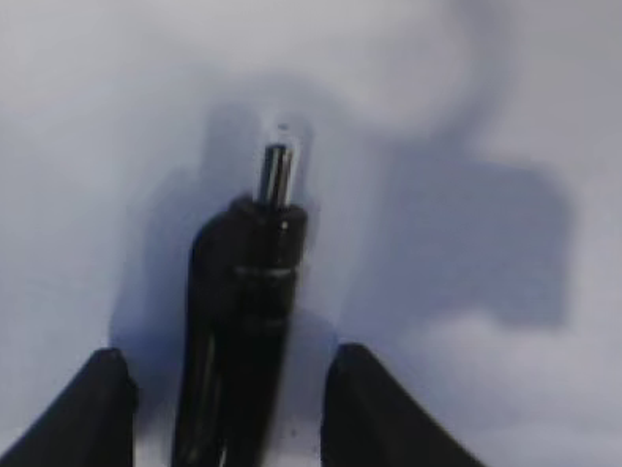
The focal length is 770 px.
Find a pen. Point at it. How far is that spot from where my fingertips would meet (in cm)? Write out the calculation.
Where the fingertips would meet: pixel (223, 369), depth ≈ 12.1 cm
Pen: pixel (247, 251), depth ≈ 10.7 cm
Forward = object depth - fingertip depth = 10.7 - 12.1 = -1.4 cm
Right of the fingertips ≈ 0.3 cm
Down from the fingertips ≈ -1.9 cm
Straight-line distance = √(forward² + right² + down²) = √((-1.4)² + 0.3² + (-1.9)²) = 2.4 cm
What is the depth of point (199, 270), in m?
0.110
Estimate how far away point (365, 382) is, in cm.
10.2
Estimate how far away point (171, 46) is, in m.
0.110
